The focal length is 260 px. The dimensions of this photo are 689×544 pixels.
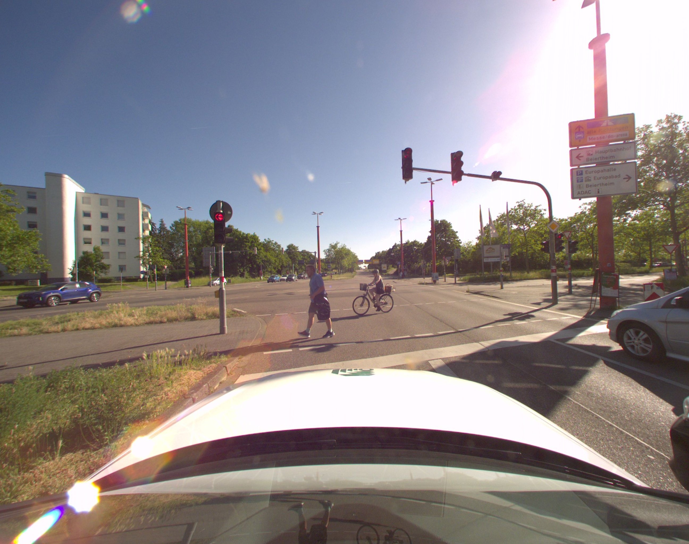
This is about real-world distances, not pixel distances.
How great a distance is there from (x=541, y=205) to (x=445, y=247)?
30794 mm

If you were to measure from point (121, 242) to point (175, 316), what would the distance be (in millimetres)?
63406

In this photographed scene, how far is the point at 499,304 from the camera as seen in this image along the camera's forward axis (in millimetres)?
11491

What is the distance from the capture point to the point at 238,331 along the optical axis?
275 inches

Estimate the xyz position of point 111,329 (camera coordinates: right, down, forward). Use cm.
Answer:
(-737, 181, 798)

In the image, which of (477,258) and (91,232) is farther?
(477,258)

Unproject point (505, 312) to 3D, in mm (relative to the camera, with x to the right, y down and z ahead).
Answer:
(5728, 1515, 9445)

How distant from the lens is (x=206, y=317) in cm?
943

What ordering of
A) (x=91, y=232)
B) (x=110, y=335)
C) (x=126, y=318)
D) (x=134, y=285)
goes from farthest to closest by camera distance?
(x=91, y=232)
(x=134, y=285)
(x=126, y=318)
(x=110, y=335)

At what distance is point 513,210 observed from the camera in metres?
37.0

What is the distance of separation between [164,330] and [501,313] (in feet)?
36.1

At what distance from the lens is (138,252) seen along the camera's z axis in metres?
56.8

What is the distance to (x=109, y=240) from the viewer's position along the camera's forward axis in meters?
54.5

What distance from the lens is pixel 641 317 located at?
431 cm

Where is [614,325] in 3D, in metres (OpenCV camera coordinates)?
(4.95, 1.02, 4.80)

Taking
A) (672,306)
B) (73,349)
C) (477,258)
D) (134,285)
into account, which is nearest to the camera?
(672,306)

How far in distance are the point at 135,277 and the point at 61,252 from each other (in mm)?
11881

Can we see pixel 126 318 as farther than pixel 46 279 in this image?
No

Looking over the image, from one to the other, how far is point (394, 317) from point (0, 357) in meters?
9.51

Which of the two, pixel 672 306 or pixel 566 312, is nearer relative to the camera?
pixel 672 306

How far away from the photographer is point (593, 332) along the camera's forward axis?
6.18m

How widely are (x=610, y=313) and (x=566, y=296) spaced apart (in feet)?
37.5

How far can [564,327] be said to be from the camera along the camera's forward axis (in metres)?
6.77
